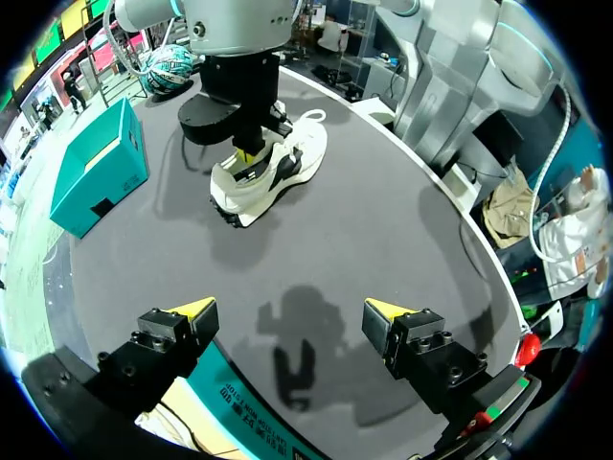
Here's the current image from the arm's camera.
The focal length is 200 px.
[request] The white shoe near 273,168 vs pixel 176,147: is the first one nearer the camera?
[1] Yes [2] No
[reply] 1
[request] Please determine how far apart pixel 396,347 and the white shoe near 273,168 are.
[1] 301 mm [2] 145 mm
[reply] 1
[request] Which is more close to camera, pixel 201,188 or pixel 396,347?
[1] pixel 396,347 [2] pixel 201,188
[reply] 1
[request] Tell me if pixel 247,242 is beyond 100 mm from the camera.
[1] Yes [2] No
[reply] 1
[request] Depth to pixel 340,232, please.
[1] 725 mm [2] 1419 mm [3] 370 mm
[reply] 3
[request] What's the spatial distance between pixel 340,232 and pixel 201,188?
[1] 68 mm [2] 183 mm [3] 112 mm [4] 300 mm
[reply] 4
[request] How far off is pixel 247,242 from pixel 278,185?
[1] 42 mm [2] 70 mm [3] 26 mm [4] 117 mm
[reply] 4
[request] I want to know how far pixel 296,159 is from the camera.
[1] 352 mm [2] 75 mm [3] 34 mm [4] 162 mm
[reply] 1
